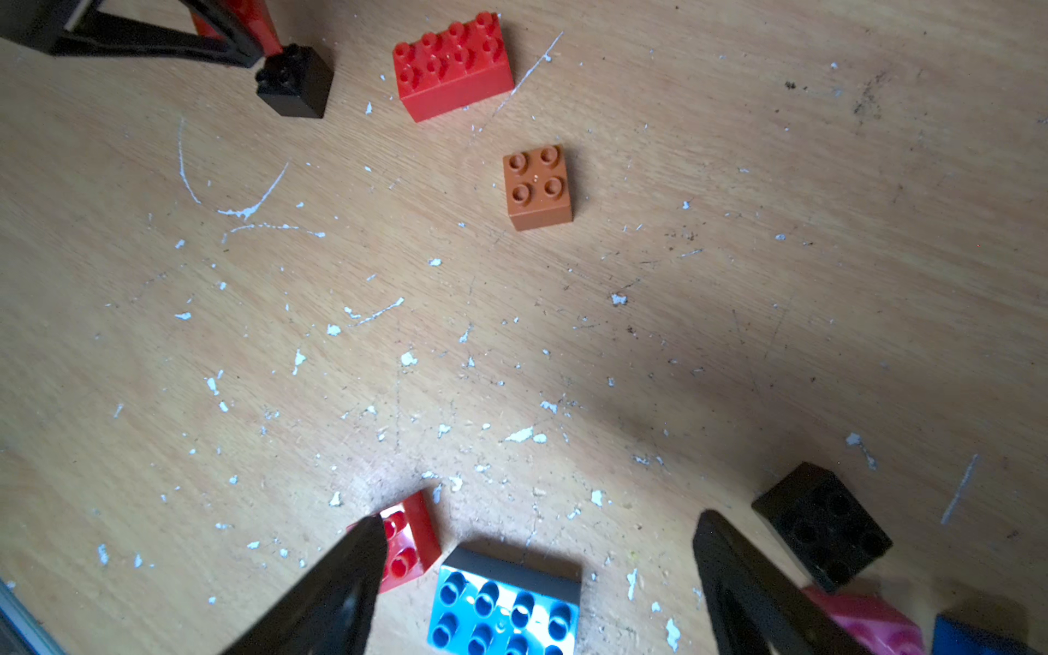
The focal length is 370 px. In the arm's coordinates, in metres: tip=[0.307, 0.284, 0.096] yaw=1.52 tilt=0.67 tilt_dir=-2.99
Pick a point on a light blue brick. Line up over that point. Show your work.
Light blue brick: pixel (505, 606)
Spot straight below the gripper: (559, 470)
Gap right in the image ≈ -0.022 m
Gap up in the image ≈ -0.050 m
Image right, in the arm's axes = (cos(yaw), sin(yaw)) = (cos(1.52), sin(1.52)) = (0.051, 0.999)
Image up, in the arm's axes = (-sin(yaw), cos(yaw)) = (-0.999, 0.051)
Move = gap right * image right + gap up * image up = -0.022 * (0.051, 0.999) + (-0.050) * (-0.999, 0.051) = (0.049, -0.025) m
Target = tip + move = (0.307, 0.284) + (0.049, -0.025) = (0.356, 0.259) m
Distance to move = sqrt(0.049^2 + (-0.025)^2) = 0.055 m
Lined up already (within 0.02 m)? 0.055 >= 0.02, so no
